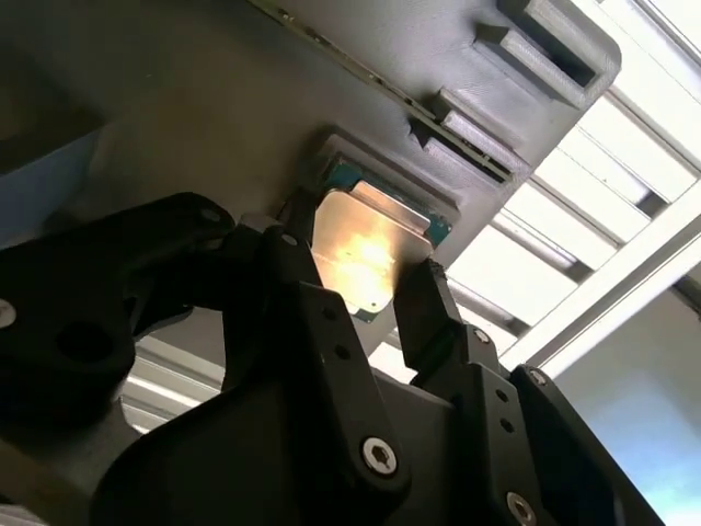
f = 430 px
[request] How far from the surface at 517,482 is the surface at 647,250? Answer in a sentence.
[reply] The distance separating the surface at 647,250 and the surface at 517,482 is roughly 169 millimeters.
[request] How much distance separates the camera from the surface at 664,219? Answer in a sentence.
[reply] The distance between the camera and the surface at 664,219 comes out to 186 millimeters.
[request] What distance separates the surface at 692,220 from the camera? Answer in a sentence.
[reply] The surface at 692,220 sits 186 millimeters from the camera.
